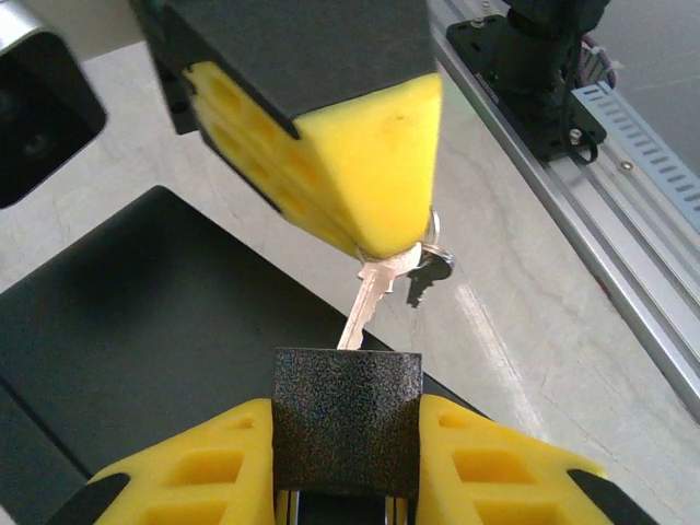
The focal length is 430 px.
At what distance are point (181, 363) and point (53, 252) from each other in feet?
0.958

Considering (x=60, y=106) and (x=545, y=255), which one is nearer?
(x=60, y=106)

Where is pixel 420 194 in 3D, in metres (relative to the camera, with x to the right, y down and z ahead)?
(0.018, -0.016, 0.098)

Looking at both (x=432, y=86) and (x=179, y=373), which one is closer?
(x=432, y=86)

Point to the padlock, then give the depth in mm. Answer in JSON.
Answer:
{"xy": [346, 421], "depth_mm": 85}

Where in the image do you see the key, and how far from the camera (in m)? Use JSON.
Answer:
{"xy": [369, 293], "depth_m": 0.099}

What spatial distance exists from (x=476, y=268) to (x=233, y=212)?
0.659ft

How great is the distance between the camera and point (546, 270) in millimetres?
329

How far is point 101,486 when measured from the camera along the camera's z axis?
60mm

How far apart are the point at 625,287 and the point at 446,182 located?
0.524ft

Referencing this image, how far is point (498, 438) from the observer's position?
7.3 centimetres

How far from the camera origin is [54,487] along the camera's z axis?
4.06 inches

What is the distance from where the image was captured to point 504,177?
374 mm

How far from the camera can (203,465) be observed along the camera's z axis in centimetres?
7.1

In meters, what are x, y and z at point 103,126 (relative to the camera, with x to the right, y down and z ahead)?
(-0.072, -0.041, 0.127)

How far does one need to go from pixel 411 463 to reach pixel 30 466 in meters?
0.095

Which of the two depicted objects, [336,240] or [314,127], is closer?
[314,127]

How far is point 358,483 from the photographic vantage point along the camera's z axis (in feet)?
0.266

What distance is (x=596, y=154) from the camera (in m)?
0.376
